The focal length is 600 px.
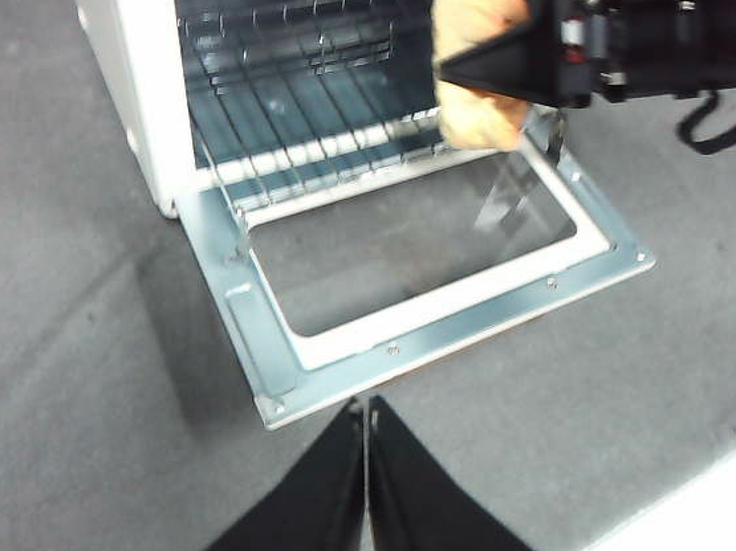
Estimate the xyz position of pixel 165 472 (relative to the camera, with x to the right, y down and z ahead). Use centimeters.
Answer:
(-11.3, 11.0, 33.8)

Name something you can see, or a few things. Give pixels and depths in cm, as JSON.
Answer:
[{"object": "open door", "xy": [463, 311], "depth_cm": 37.3}, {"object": "white strip", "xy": [688, 523], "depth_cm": 37.3}, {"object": "bread", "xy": [474, 5], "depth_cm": 33.1}]

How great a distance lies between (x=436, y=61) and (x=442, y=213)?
0.142 metres

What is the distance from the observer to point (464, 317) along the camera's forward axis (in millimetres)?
370

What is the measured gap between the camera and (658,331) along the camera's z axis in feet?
1.448

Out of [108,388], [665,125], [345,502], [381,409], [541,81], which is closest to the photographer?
[345,502]

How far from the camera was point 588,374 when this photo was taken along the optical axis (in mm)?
414

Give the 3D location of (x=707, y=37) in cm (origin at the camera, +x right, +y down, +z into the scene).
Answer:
(15.6, -11.0, 27.8)

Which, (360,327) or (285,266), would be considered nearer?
(360,327)

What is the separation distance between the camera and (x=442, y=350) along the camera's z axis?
1.167 ft

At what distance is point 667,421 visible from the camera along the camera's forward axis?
406 mm

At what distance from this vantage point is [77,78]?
0.470 m

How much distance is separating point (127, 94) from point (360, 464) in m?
0.295

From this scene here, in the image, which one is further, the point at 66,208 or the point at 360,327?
the point at 66,208

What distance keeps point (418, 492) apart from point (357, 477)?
0.017 meters

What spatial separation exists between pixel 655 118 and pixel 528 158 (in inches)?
6.23

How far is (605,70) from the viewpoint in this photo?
0.300 m

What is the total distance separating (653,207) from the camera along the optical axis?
50.3 centimetres
